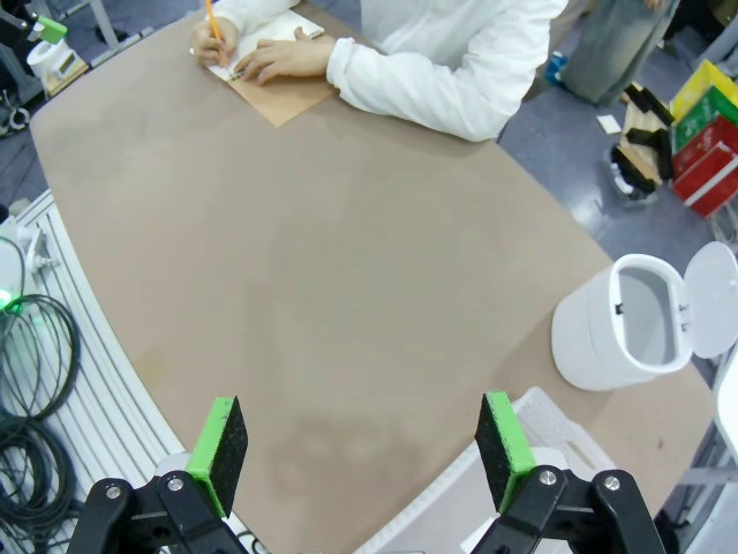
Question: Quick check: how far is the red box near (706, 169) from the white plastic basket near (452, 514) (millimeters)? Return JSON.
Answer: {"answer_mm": 2123}

